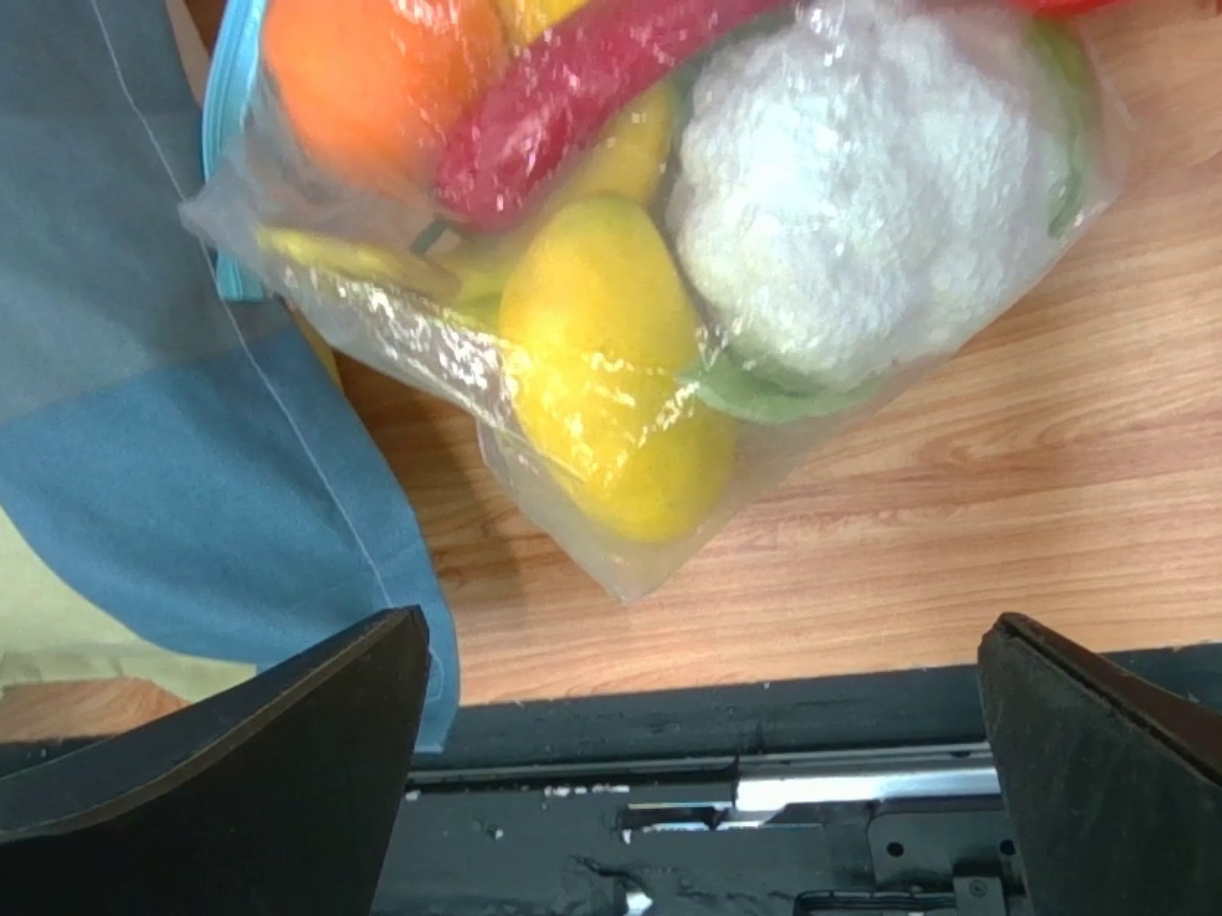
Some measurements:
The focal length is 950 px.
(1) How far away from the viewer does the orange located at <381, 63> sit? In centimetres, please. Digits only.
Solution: 25.8
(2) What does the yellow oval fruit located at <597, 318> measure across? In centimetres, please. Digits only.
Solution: 5.1
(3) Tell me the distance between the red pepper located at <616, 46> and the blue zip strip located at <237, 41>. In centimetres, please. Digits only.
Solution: 12.1
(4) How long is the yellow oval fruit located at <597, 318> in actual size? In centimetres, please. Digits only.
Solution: 9.5
